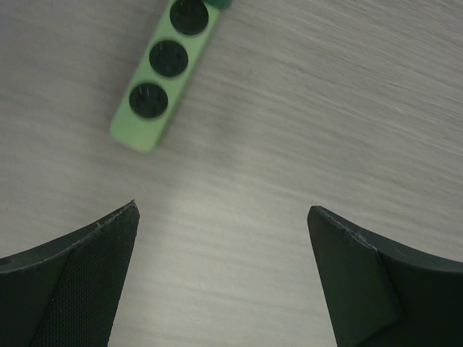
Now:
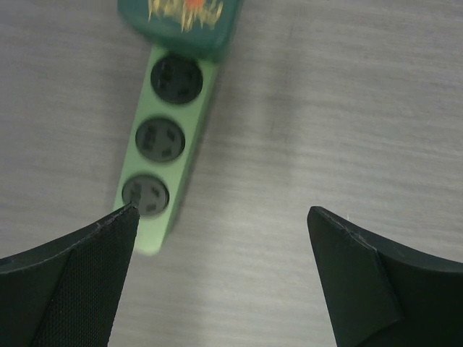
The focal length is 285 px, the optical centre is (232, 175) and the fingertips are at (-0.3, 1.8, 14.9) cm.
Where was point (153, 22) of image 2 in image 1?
out of view
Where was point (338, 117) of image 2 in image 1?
[296, 75]
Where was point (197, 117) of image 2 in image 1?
[199, 48]
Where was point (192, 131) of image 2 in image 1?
[194, 58]
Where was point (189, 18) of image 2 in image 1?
out of view
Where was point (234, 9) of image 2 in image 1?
out of view
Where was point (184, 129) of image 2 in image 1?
[188, 55]
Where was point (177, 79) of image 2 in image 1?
[189, 15]
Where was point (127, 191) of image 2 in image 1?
[134, 94]
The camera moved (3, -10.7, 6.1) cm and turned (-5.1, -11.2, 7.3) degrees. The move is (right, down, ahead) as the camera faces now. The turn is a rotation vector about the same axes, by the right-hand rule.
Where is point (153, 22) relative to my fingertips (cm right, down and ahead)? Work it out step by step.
Match in image 1: out of view, so can't triangulate
Depth by eye ≈ 14.1 cm
Right of the camera = (x - centre x) × depth / focal length = (153 - 232) × 14.1 / 285 = -3.9 cm
Down from the camera = (y - centre y) × depth / focal length = (22 - 175) × 14.1 / 285 = -7.6 cm
From the fingertips = (right, down, depth) - fingertips = (-3.9, -7.6, 14.1) - (-0.3, 1.8, 14.9) = (-3.6, -9.4, -0.8) cm
Between the fingers? no
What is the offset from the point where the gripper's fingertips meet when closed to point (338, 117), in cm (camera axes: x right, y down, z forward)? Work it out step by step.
Match in image 1: (296, 75)
Lens distortion: small
Corrected for the turn = (296, 75) rotated by (5.1, 11.2, -7.3) degrees = (345, 26)
Parallax in y = 26 - 117 = -91 px
Pixels from centre = 26 - 175 = -149 px
Depth = (focal length × move down - pixels from centre × move ahead) / parallax = (285 × (-10.7) - (-149) × 6.1) / (-91) = (-3049.5 - (-908.9)) / (-91) = -2140.6 / (-91) = 23.5 cm
Right of the camera ≈ 8.9 cm
Down from the camera ≈ -4.8 cm
From the fingertips = (right, down, depth) - fingertips = (8.9, -4.8, 23.5) - (-0.3, 1.8, 14.9) = (9.2, -6.6, 8.6) cm
Between the fingers? no
